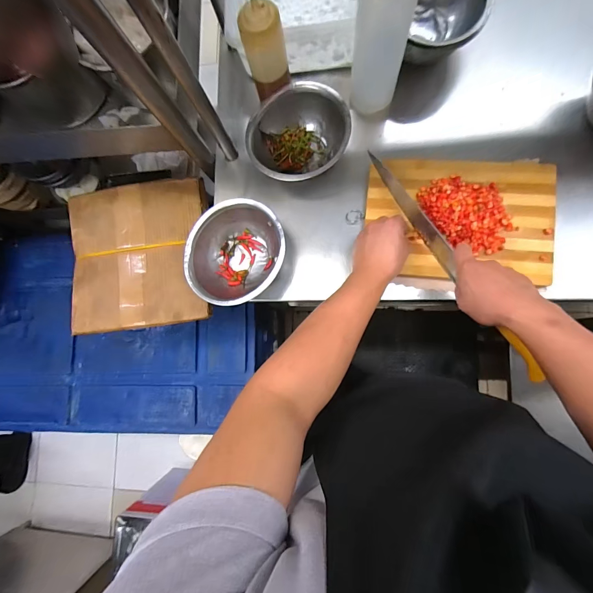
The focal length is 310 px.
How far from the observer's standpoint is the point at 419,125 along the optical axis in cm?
58.5

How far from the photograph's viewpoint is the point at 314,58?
570 millimetres

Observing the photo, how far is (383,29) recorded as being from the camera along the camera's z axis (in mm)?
437

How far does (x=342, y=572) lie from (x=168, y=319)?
530mm

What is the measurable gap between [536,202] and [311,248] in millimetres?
372

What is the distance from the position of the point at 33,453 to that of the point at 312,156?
6.123 ft

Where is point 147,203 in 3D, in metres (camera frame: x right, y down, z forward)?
(-0.310, -0.193, 0.642)

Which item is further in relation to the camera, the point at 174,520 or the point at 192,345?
the point at 192,345

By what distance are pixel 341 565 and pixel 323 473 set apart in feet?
0.285

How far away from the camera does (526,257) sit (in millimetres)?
499

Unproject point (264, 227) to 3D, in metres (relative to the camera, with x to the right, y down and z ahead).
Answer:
(-0.056, -0.121, 0.541)

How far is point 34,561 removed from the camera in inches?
51.51

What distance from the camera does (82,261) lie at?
2.100 ft

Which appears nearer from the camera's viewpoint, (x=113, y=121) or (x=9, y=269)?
(x=113, y=121)

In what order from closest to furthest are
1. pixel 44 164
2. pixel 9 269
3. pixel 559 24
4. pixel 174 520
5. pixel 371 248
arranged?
1. pixel 174 520
2. pixel 371 248
3. pixel 559 24
4. pixel 44 164
5. pixel 9 269

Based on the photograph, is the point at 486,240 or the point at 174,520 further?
the point at 486,240

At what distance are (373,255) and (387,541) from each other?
13.06 inches

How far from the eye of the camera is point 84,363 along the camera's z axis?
0.924m

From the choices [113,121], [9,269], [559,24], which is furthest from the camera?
[9,269]

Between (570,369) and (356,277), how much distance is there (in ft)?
0.815

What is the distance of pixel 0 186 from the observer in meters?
0.829

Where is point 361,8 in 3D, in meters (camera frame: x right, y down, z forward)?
(0.086, -0.384, 0.413)

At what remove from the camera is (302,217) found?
0.586m
